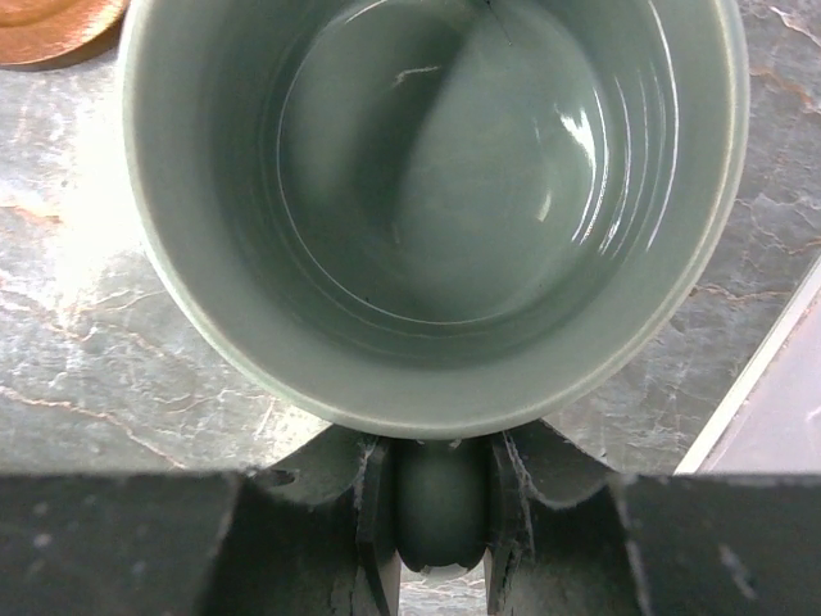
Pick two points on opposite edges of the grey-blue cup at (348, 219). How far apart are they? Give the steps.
True size ≈ 9.0 cm
Endpoints: (141, 219), (725, 219)
Size in pixels = 725 − 141 = 584 px
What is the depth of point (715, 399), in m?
0.226
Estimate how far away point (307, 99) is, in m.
0.136
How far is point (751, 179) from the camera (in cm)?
20.6
